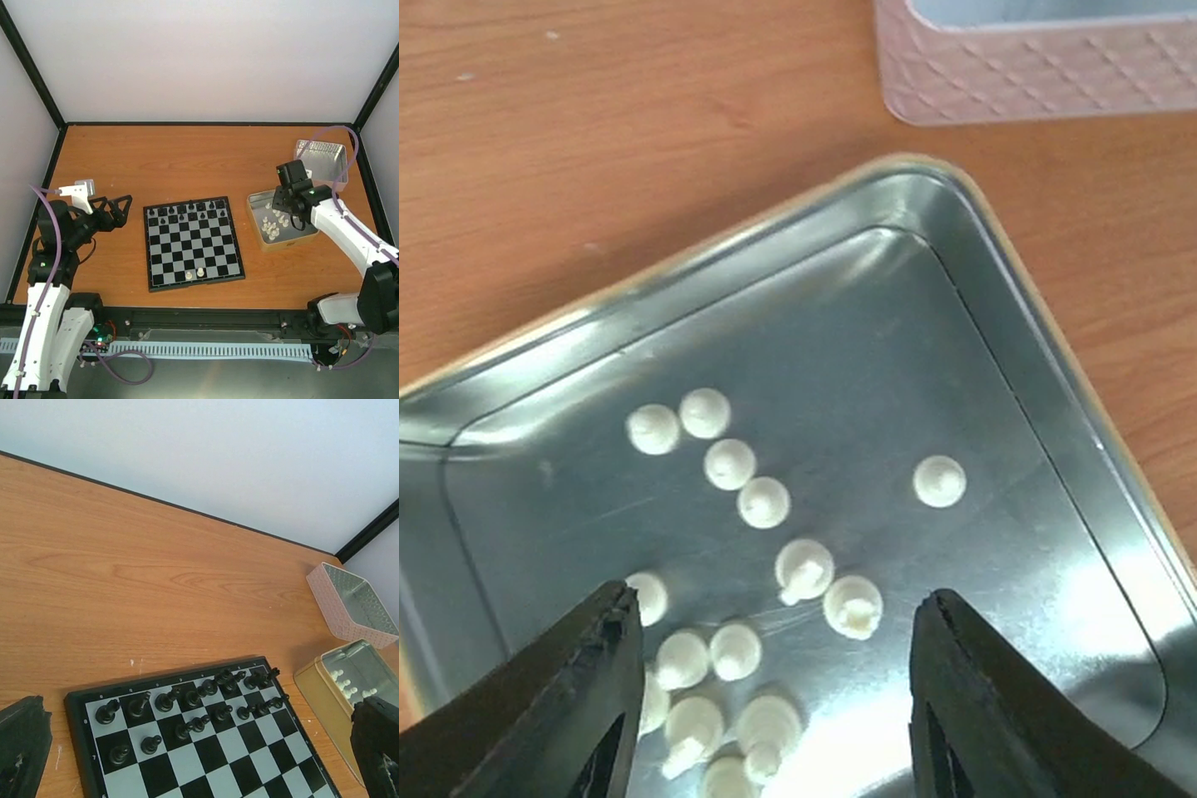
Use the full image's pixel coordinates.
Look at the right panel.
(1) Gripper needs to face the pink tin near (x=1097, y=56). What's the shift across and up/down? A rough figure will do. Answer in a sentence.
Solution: Translate 93 mm to the right and 69 mm up.
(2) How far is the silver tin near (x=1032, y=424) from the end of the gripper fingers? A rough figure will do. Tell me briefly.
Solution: About 141 mm from the silver tin near (x=1032, y=424).
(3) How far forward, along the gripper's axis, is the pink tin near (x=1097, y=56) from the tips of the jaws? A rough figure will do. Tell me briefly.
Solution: The pink tin near (x=1097, y=56): 151 mm.
